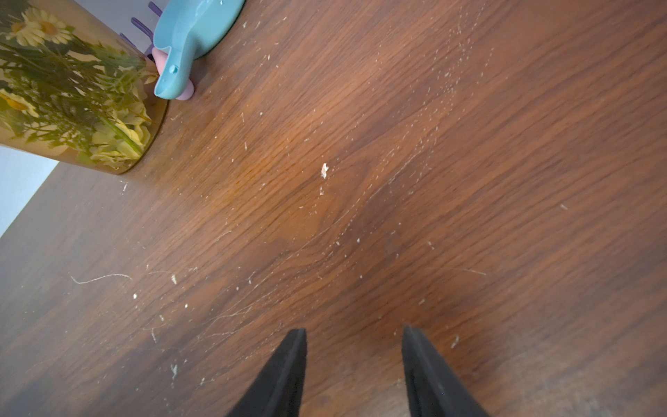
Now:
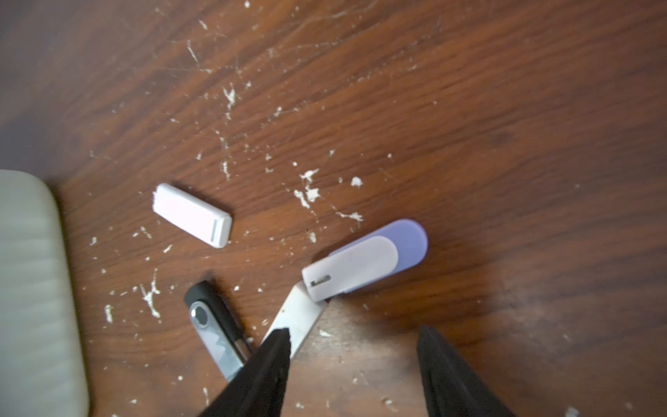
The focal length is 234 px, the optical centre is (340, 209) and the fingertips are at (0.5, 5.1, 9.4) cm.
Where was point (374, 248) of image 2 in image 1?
out of view
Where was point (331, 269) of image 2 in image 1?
out of view
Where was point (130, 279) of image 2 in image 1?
out of view
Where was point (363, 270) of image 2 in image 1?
out of view
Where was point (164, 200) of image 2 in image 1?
out of view
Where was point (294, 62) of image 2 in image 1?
[211, 345]
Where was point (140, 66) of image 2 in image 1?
[121, 346]
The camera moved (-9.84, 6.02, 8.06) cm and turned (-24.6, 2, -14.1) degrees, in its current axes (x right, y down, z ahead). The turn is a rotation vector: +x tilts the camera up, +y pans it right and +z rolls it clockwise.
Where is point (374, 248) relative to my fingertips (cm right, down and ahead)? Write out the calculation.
Match in image 1: out of view, so can't triangulate
Depth ≈ 10.3 cm
Right of the camera = (x - centre x) · depth / focal length = (374 - 340) · 10.3 / 234 = 1.5 cm
Down from the camera = (y - centre y) · depth / focal length = (248 - 209) · 10.3 / 234 = 1.7 cm
From the fingertips = (right, down, depth) - fingertips = (1.5, 1.7, 10.3) - (0.5, 5.1, 9.4) = (1.0, -3.4, 0.9) cm
Between the fingers? no
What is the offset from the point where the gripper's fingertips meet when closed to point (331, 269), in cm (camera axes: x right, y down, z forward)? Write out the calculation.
Match in image 1: out of view, so can't triangulate
Depth ≈ 11.1 cm
Right of the camera = (x - centre x) · depth / focal length = (331 - 340) · 11.1 / 234 = -0.4 cm
Down from the camera = (y - centre y) · depth / focal length = (269 - 209) · 11.1 / 234 = 2.8 cm
From the fingertips = (right, down, depth) - fingertips = (-0.4, 2.8, 11.1) - (0.5, 5.1, 9.4) = (-0.9, -2.3, 1.7) cm
Between the fingers? no
